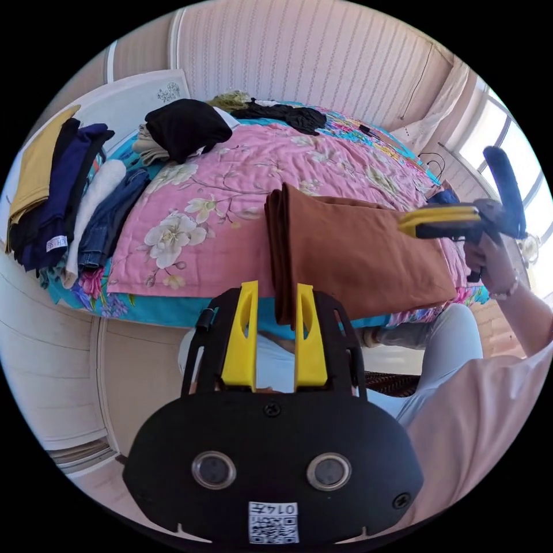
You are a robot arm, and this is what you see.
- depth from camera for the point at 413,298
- From the lens, the point at 413,298 is about 309 millimeters away.
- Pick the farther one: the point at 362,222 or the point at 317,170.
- Out of the point at 362,222 and the point at 317,170, the one further from the camera is the point at 317,170.
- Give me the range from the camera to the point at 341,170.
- In camera coordinates, the point at 341,170 has a depth of 484 millimeters.
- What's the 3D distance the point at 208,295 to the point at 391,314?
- The point at 391,314 lies at a distance from the point at 208,295 of about 435 millimeters.
